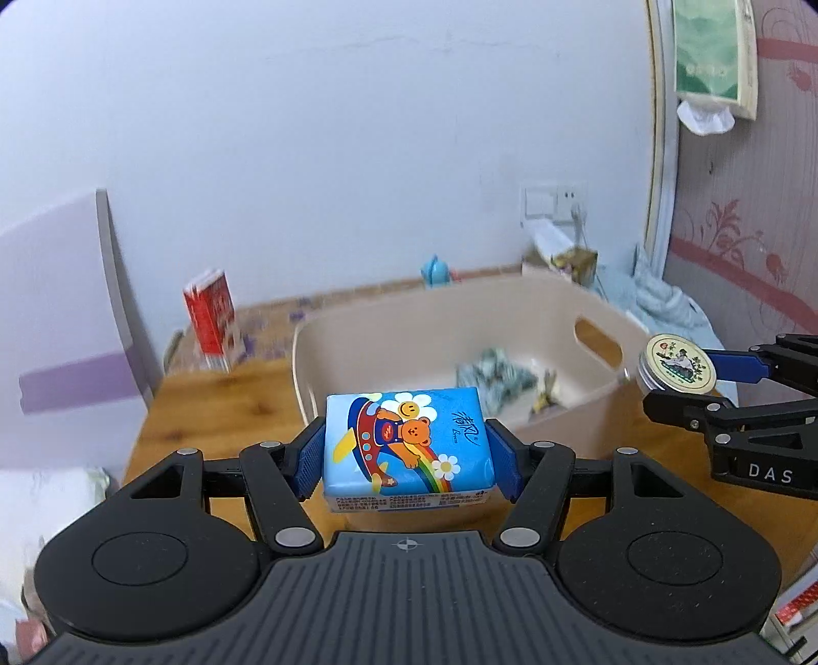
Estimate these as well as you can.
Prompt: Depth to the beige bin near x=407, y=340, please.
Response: 398 millimeters, roughly.

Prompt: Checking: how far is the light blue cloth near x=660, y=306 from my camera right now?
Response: Depth: 642 millimeters.

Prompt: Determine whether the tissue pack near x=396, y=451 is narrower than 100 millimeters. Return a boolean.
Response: True

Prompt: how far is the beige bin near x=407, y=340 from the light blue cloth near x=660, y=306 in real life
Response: 565 millimeters

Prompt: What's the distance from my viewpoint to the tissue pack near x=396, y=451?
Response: Its depth is about 126 millimeters.

